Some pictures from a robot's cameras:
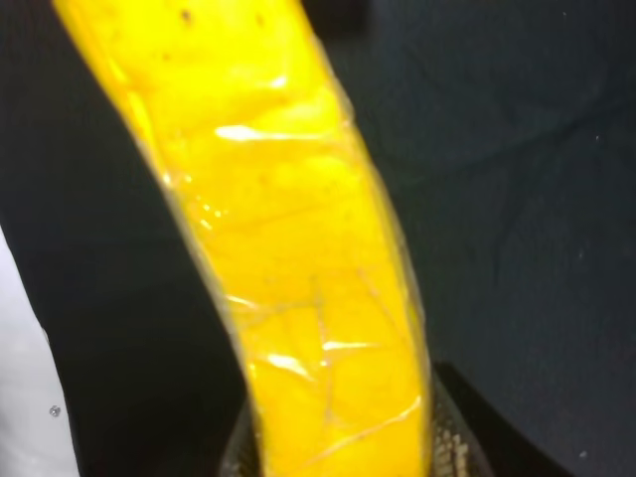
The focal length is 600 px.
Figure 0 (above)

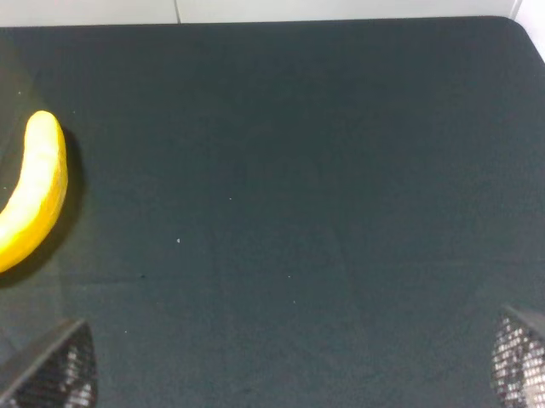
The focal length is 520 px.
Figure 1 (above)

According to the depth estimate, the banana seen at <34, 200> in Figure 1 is 42.2 cm from the camera.
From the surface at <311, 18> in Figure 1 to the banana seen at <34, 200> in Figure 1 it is 39.9 cm.
